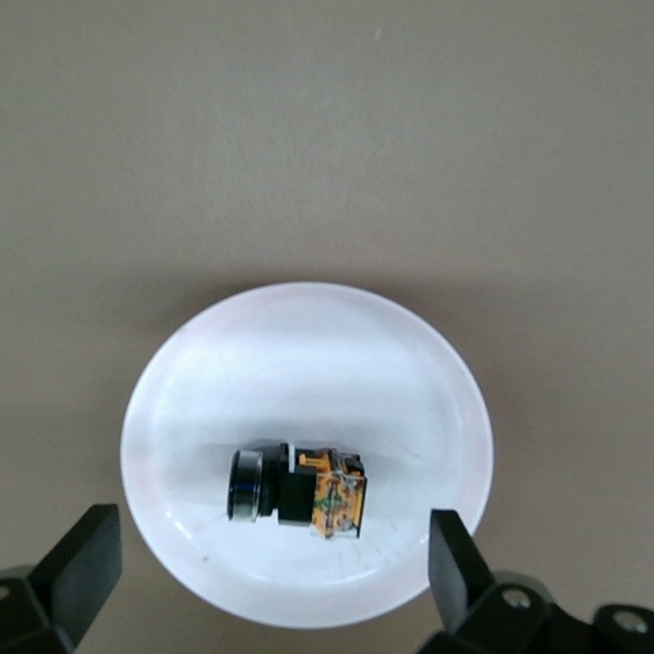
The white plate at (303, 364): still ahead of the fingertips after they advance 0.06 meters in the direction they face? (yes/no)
yes
